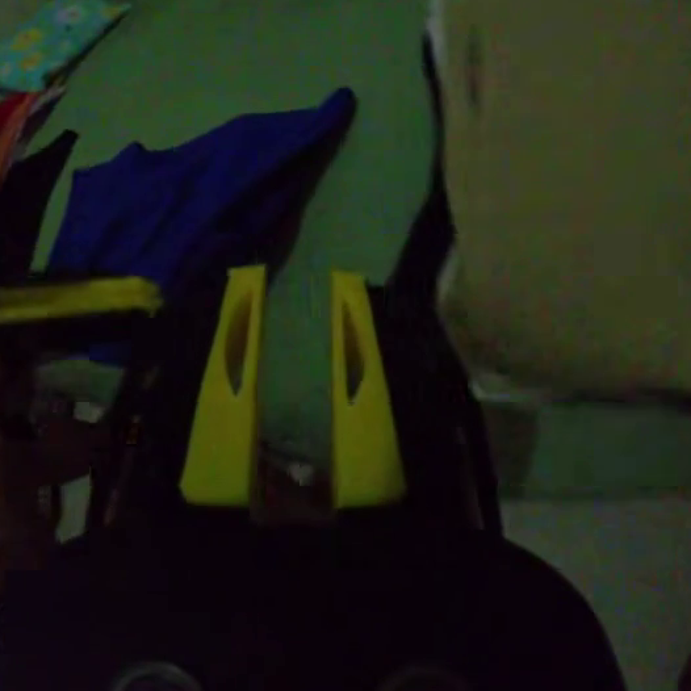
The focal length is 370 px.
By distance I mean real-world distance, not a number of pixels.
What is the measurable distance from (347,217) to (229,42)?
55.1cm

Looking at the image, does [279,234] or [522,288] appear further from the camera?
[279,234]

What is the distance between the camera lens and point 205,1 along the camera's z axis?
2.250ft

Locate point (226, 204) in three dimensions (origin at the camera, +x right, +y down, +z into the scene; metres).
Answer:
(-0.138, -0.163, 0.393)

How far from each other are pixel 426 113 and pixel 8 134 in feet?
3.811

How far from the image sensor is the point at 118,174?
18.84 inches

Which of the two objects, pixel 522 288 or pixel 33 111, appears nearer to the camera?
pixel 522 288

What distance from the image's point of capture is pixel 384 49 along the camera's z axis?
1.402 feet

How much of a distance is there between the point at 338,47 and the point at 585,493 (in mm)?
652

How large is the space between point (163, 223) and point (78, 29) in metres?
1.257

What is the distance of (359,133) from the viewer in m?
0.386

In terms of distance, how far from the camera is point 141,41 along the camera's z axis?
706 millimetres

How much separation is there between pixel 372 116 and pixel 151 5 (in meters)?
1.243

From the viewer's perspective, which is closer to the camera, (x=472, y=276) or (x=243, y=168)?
(x=472, y=276)

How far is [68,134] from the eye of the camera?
57.5 centimetres

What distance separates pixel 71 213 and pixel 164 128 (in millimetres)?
220

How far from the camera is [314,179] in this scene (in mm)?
384

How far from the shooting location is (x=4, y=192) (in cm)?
58.6

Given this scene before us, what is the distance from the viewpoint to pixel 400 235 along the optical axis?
0.339m

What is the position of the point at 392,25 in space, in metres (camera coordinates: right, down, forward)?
(0.090, -0.499, 0.445)

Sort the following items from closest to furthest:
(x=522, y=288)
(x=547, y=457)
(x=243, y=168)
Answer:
(x=522, y=288) → (x=547, y=457) → (x=243, y=168)

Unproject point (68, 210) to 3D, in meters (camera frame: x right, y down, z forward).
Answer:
(-0.474, -0.219, 0.491)

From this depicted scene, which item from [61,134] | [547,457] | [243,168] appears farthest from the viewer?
[61,134]
